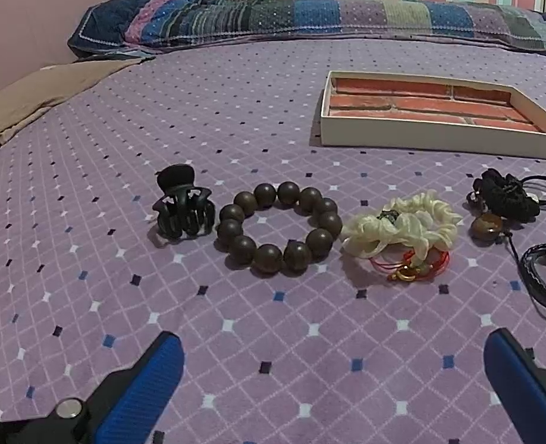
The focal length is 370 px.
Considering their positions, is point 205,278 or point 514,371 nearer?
point 514,371

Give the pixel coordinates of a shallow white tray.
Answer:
(449, 137)

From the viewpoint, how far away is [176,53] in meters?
1.138

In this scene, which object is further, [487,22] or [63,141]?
[487,22]

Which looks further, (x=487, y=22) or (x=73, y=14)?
(x=73, y=14)

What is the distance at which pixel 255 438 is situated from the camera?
0.538 ft

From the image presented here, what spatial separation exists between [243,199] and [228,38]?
3.655ft

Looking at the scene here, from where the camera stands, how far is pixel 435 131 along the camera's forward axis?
0.368 meters

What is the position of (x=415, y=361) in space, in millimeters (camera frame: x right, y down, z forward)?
(77, 78, 181)

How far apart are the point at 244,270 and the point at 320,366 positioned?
9.0cm

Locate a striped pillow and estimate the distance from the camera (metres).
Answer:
(330, 18), 1.129 metres

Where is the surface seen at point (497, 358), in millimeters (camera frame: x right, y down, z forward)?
(65, 41, 88)

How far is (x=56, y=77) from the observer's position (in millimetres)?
908

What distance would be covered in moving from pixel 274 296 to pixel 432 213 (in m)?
0.123

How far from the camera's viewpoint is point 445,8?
3.560 ft

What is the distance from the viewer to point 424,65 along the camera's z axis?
748mm

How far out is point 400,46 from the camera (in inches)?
38.75

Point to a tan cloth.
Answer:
[15,106]

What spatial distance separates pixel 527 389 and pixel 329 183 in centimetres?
28.0

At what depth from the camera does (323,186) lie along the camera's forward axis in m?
0.329
